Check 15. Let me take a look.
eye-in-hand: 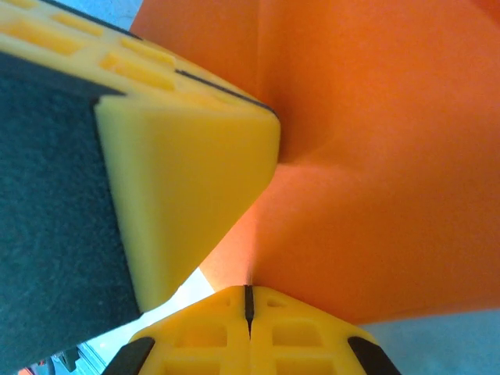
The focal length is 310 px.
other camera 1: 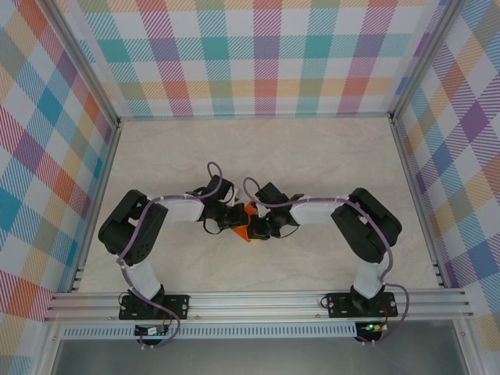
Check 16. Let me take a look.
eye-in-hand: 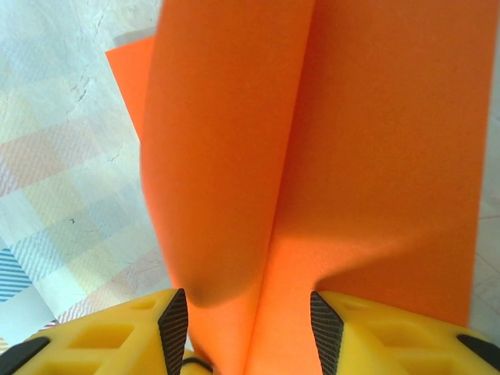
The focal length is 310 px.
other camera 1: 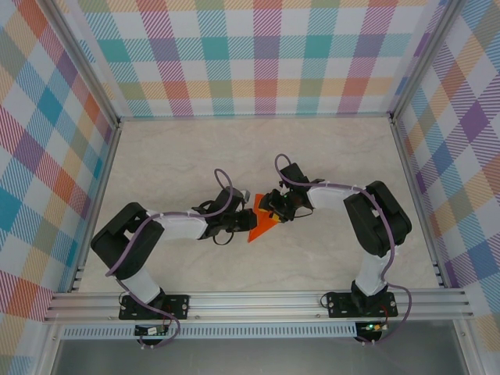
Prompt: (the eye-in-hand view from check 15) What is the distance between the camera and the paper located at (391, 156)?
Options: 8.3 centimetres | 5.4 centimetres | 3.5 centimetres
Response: 5.4 centimetres

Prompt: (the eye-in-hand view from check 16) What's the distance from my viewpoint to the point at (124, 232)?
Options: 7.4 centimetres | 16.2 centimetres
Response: 16.2 centimetres

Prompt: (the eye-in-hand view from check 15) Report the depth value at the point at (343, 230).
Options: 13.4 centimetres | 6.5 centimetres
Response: 6.5 centimetres

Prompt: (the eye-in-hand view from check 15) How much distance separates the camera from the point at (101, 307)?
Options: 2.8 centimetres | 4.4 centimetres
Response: 4.4 centimetres

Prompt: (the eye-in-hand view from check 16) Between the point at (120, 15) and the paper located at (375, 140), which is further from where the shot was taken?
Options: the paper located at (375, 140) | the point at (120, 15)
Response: the point at (120, 15)

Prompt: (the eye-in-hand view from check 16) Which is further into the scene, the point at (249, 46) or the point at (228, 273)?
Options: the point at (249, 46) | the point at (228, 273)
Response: the point at (228, 273)

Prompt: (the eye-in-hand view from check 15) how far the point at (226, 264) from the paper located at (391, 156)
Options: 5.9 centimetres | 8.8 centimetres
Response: 5.9 centimetres

